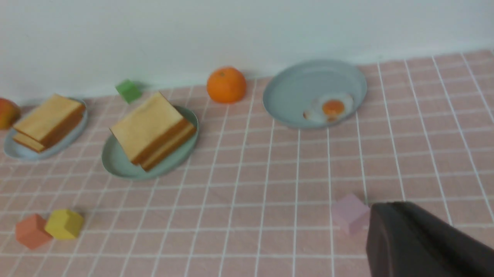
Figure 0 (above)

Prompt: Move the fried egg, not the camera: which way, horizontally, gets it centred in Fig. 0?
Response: left

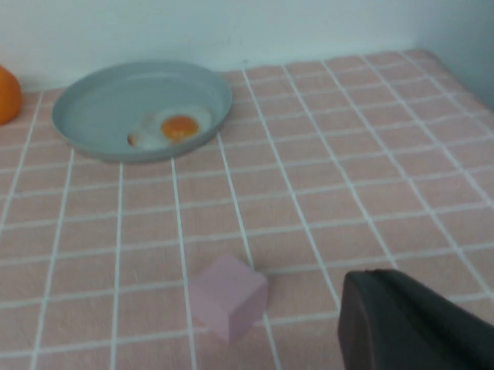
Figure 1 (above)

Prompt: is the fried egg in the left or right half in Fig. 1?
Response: left

